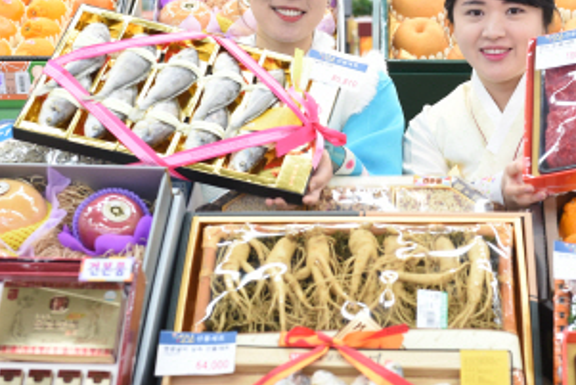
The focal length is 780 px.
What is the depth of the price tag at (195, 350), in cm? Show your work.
Opposite edges: (157, 353), (235, 354)
Real size ≈ 13.6 cm
Apparent size = √((235 - 157)² + (354 - 353)²) = 78 px
Distance = focal length · real size / apparent size = 780 · 13.6 / 78 = 136.0 cm
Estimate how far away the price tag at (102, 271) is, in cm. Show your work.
Opposite edges: (79, 270), (133, 270)
Real size ≈ 9.2 cm
Apparent size = 133 - 79 = 54 px
Distance = focal length · real size / apparent size = 780 · 9.2 / 54 = 132.9 cm
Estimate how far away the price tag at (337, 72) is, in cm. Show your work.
Opposite edges: (307, 56), (367, 71)
Real size ≈ 14.8 cm
Apparent size = √((367 - 307)² + (71 - 56)²) = 62 px
Distance = focal length · real size / apparent size = 780 · 14.8 / 62 = 186.2 cm
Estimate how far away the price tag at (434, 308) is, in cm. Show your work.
Opposite edges: (432, 289), (432, 328)
Real size ≈ 7.0 cm
Apparent size = 328 - 289 = 39 px
Distance = focal length · real size / apparent size = 780 · 7.0 / 39 = 140.0 cm
